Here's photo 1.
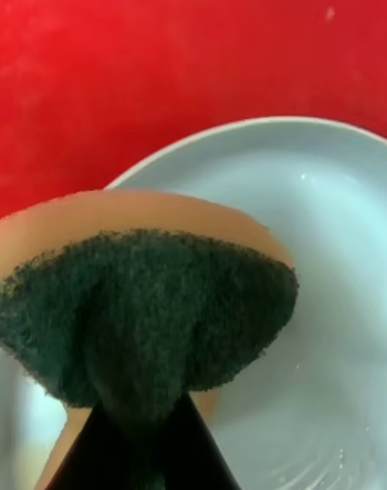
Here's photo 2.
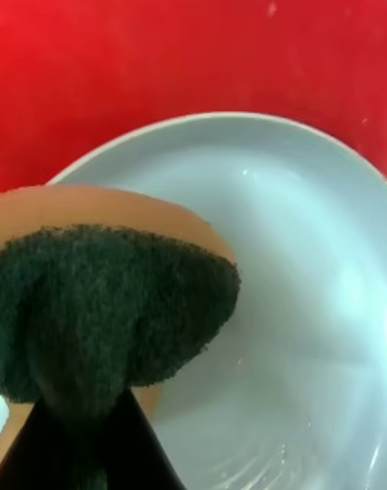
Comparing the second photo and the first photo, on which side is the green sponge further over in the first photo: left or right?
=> right
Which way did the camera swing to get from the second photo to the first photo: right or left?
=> left
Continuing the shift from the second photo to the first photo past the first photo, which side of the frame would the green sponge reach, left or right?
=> right
